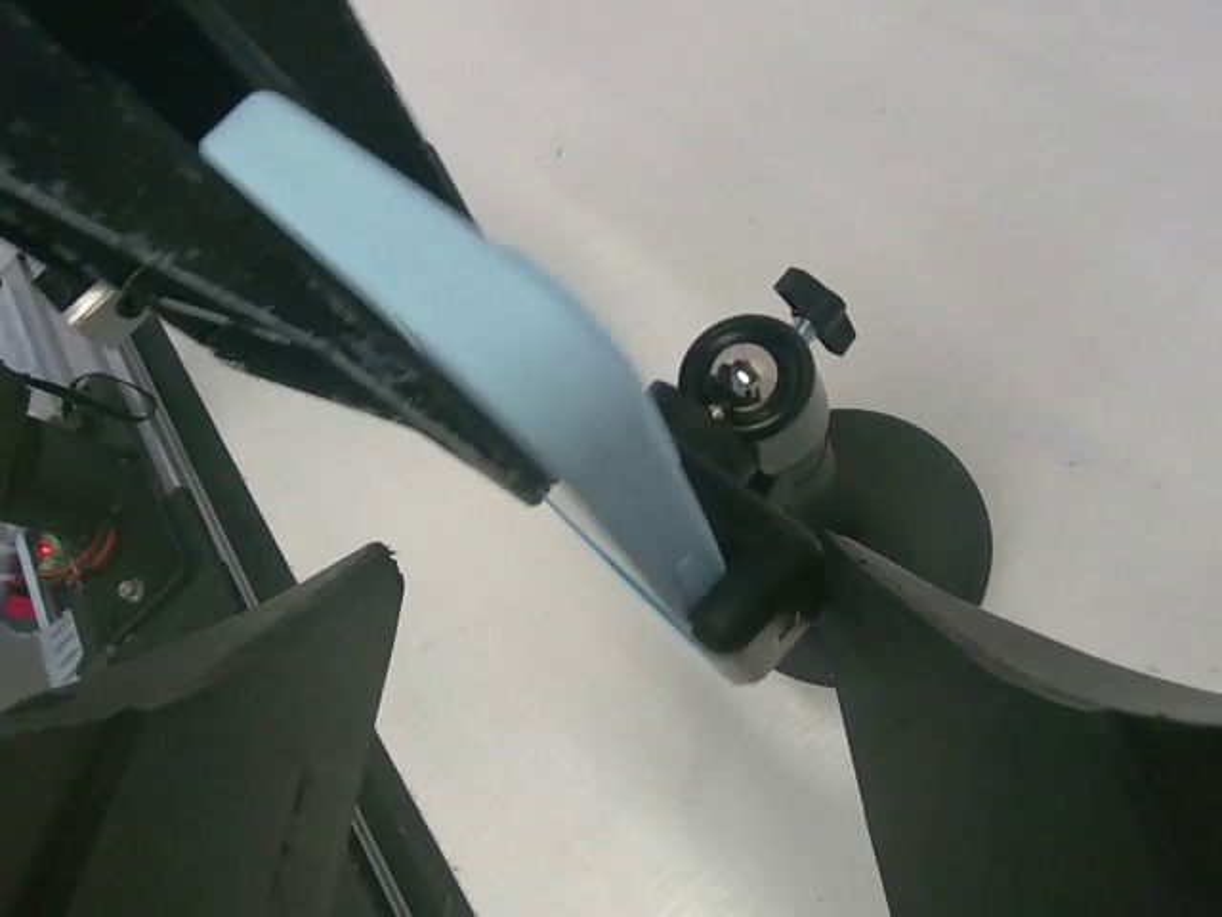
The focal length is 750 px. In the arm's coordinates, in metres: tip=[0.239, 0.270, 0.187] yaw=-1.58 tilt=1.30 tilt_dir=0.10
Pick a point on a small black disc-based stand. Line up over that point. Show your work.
Small black disc-based stand: at (902, 495)
Where the gripper would land: (768, 667)
Gap right in the image ~ 0.059 m
Gap up in the image ~ 0.062 m
Image right, in the arm's axes = (cos(yaw), sin(yaw)) = (cos(-1.58), sin(-1.58)) = (-0.009, -1.000)
Image up, in the arm's axes = (-sin(yaw), cos(yaw)) = (1.000, -0.009)
Move = gap right * image right + gap up * image up = 0.059 * (-0.009, -1.000) + 0.062 * (1.000, -0.009) = (0.061, -0.060) m
Target = tip + move = (0.239, 0.270) + (0.061, -0.060) = (0.300, 0.210) m
Distance to move = sqrt(0.061**2 + (-0.060)**2) = 0.086 m
Lined up before the move (within 0.02 m)? 0.086 >= 0.02, so no
